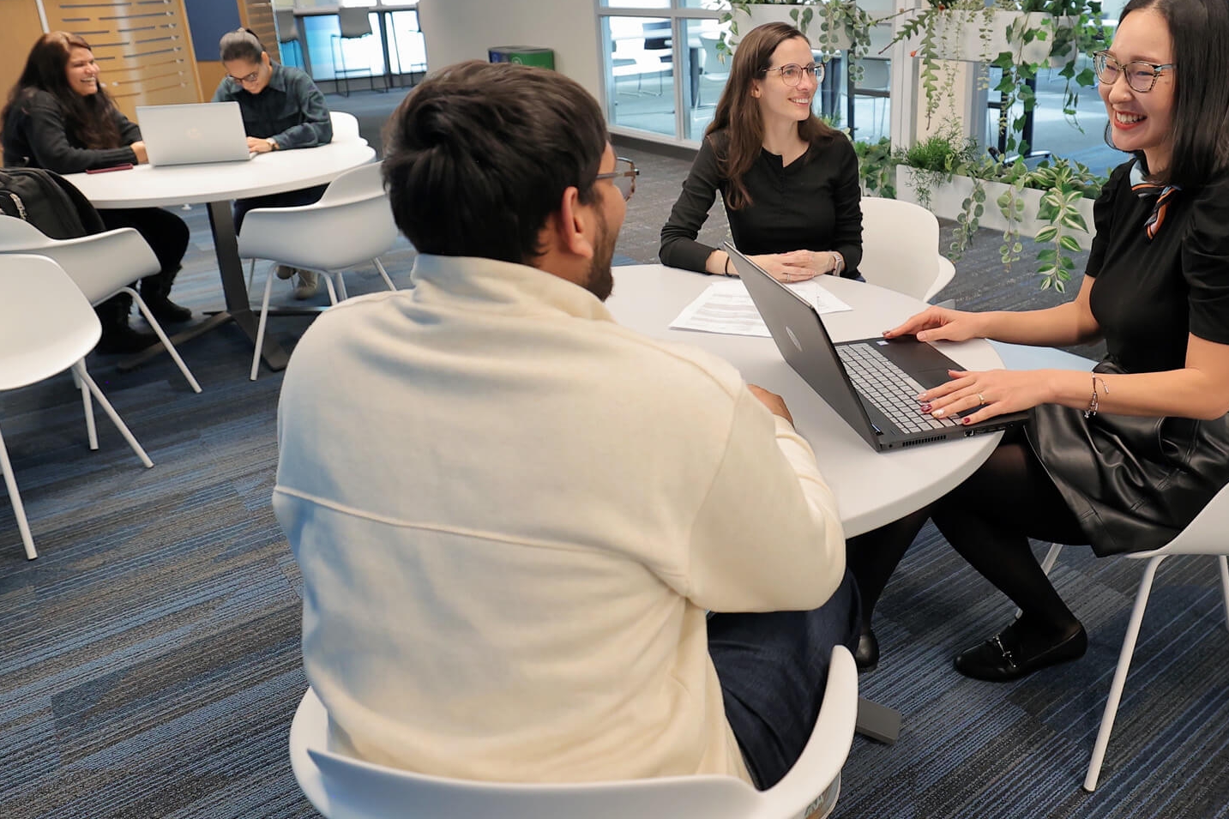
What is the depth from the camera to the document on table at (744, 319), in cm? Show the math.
Edges: (685, 308), (849, 310)
Physical size across the view ~ 32.9 cm
Apparent size = sqrt((849 - 685)**2 + (310 - 308)**2) = 164 px
Focal length ~ 980 px
Depth = focal length * physical size / apparent size = 980 * 32.9 / 164 = 196.6 cm
